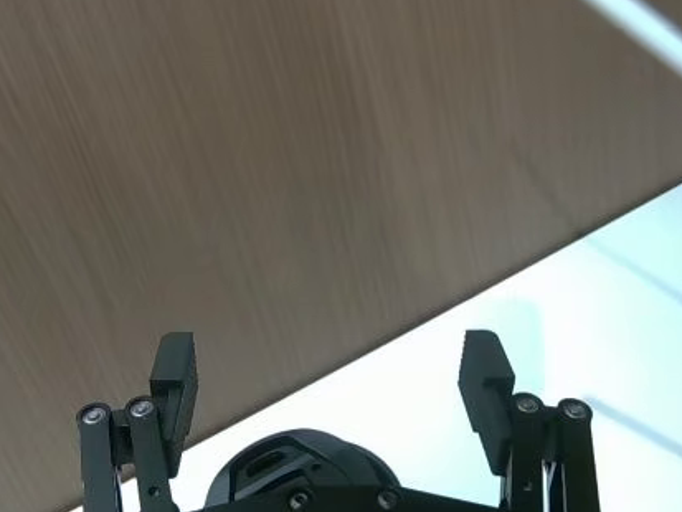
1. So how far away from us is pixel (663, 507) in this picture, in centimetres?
35.1
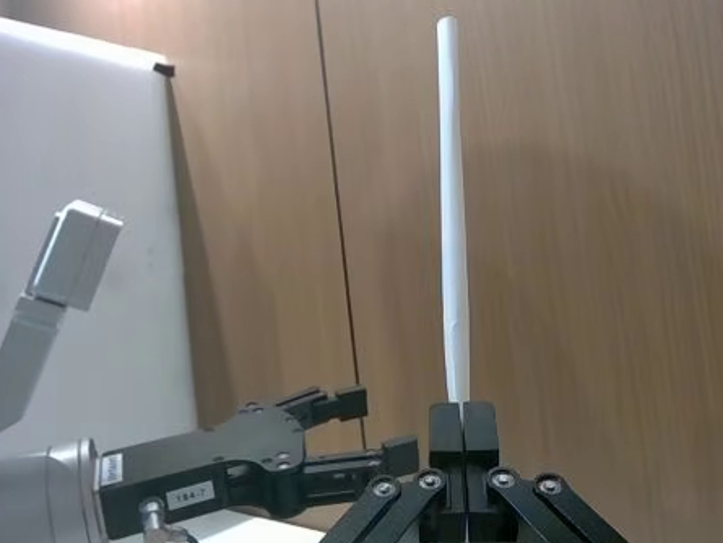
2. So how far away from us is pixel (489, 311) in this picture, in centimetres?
60.6
